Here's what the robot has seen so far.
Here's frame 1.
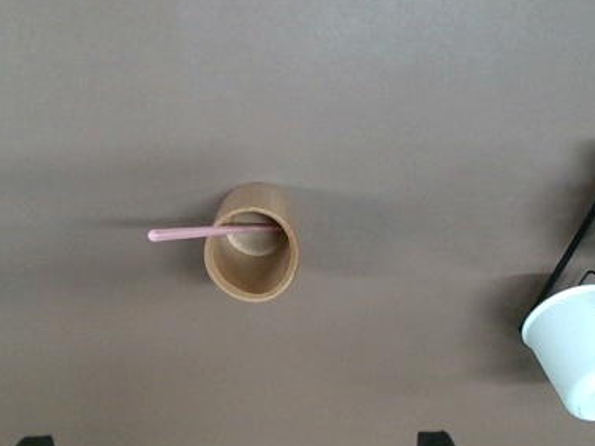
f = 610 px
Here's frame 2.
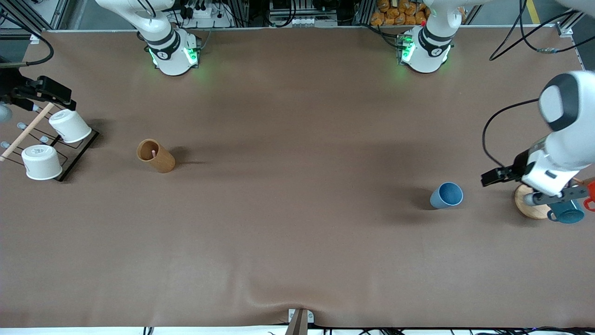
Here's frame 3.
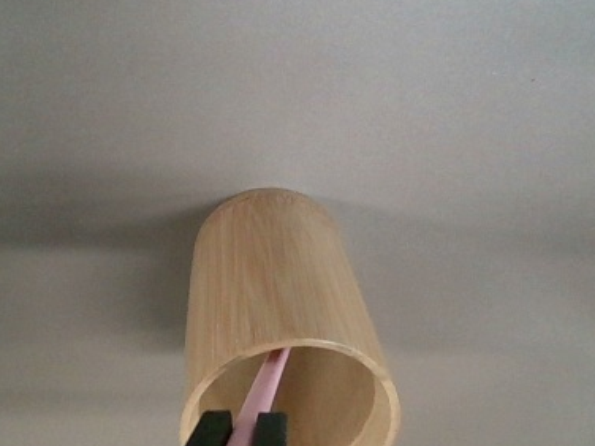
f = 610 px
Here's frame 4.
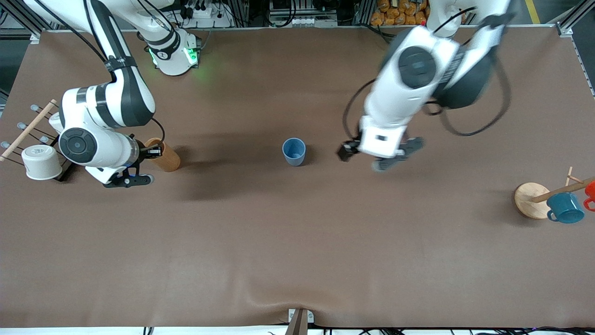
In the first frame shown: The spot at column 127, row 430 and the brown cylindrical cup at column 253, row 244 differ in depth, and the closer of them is the brown cylindrical cup at column 253, row 244.
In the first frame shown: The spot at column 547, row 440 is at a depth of 70.7 cm.
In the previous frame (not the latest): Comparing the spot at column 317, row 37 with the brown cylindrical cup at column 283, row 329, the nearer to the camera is the brown cylindrical cup at column 283, row 329.
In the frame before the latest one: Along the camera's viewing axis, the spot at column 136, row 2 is 26.2 cm out.
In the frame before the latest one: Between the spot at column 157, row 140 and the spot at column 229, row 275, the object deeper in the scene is the spot at column 157, row 140.
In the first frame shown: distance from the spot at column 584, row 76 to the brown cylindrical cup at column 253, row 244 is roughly 36.3 cm
